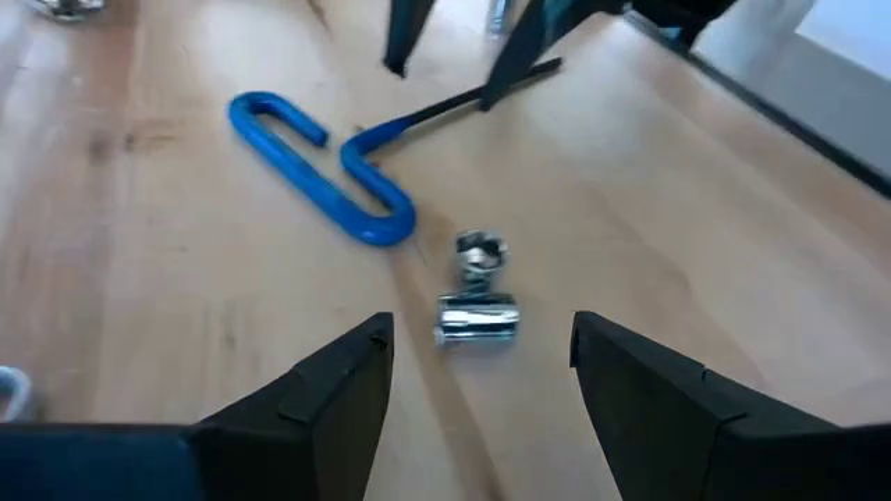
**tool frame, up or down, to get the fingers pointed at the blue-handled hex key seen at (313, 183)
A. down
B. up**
B.

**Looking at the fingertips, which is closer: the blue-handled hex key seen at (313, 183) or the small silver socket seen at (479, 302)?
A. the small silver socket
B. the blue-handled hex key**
A.

